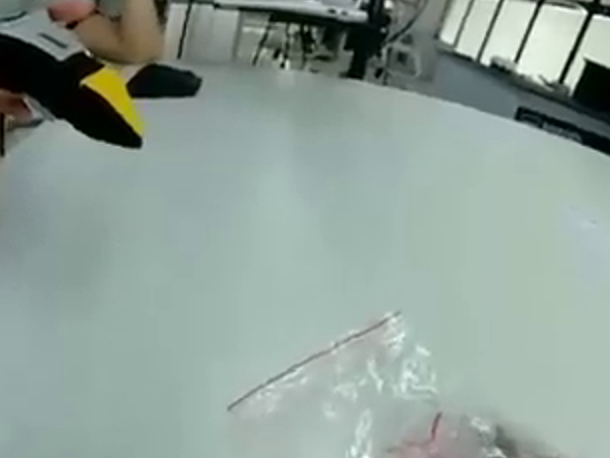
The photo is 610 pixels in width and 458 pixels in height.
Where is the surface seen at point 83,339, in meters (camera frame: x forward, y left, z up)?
(0.166, 0.103, -0.042)

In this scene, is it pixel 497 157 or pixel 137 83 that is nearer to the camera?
pixel 137 83

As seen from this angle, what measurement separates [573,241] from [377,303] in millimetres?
249

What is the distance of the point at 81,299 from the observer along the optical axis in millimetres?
186

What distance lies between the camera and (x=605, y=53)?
9.754 feet

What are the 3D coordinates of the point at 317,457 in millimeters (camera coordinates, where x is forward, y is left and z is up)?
(135, 0, -80)

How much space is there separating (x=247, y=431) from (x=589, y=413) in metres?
0.165

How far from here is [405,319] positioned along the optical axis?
0.208 m

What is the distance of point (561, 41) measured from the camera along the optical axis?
138.29 inches

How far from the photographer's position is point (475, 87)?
2.393 metres

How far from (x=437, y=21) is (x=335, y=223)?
5.905m

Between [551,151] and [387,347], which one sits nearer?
[387,347]

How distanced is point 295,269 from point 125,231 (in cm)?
10.8

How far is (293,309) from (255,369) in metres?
0.043

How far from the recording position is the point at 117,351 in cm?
16.4

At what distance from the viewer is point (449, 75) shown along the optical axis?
106.69 inches

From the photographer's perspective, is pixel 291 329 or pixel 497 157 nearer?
pixel 291 329

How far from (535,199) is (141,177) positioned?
0.395 metres

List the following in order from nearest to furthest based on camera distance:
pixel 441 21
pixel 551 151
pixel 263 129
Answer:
pixel 263 129, pixel 551 151, pixel 441 21

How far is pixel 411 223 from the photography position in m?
0.304

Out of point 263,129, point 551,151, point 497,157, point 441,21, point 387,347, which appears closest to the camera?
point 387,347

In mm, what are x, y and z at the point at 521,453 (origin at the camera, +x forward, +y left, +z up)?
(139, -85, -93)

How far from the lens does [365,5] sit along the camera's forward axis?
25.75 inches
